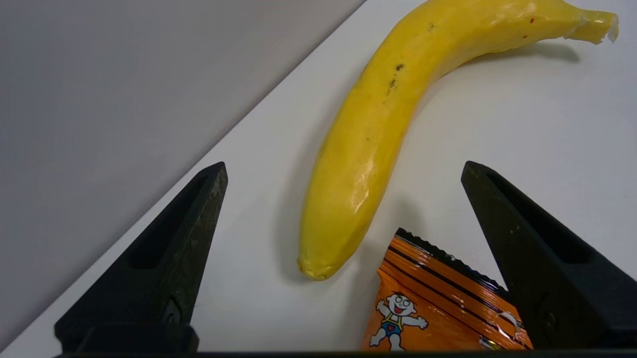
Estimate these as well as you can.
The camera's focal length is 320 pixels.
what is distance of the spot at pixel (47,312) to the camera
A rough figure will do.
0.16 m

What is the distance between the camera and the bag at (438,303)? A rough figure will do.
0.12 m

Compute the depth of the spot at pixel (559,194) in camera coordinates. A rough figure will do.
0.16 m

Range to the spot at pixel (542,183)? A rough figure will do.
0.16 m

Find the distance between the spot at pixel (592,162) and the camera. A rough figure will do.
0.17 m

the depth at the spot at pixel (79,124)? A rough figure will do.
0.12 m

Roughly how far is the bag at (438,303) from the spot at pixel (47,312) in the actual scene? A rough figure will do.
0.19 m

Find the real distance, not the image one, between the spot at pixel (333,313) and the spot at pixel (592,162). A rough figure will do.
0.16 m

